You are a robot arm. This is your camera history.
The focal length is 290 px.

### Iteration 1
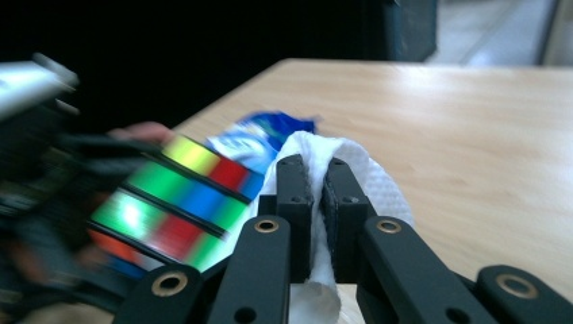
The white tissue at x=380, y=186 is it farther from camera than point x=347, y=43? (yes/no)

No.

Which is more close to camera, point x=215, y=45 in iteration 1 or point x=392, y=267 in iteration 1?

Point x=392, y=267 in iteration 1.

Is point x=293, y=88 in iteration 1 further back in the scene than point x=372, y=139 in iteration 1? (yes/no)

Yes.


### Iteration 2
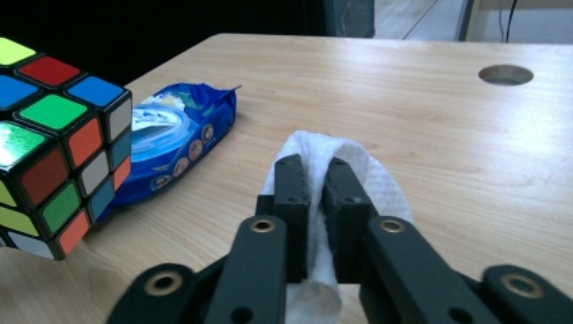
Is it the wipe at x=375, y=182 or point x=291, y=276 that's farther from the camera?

The wipe at x=375, y=182.


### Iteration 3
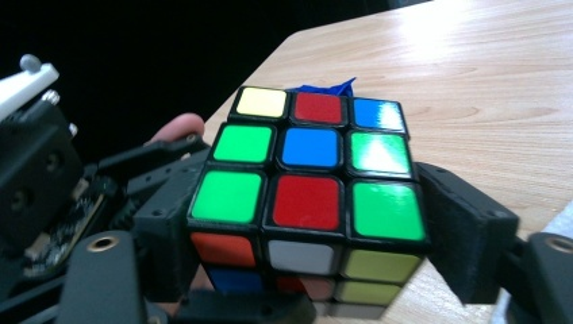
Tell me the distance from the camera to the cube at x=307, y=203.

6.9 cm.

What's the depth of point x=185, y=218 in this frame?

7.0 cm.

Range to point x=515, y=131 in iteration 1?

30.4 cm.


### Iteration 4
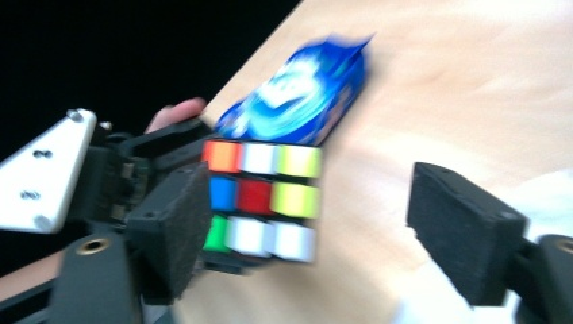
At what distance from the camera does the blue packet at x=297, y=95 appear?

33.9 cm.

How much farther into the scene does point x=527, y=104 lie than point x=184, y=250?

15.1 cm.

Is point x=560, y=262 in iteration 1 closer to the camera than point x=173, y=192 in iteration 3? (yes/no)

No.

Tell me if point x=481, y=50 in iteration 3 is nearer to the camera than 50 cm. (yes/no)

Yes.

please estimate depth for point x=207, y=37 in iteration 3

113.7 cm.

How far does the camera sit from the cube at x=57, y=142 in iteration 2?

10.5 cm.

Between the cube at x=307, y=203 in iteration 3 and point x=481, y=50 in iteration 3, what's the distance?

34.4 cm.

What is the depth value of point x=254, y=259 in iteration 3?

7.2 cm.

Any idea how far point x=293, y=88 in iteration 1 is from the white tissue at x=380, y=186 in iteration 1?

45.0 cm.

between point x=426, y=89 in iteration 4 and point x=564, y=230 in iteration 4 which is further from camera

Point x=426, y=89 in iteration 4.

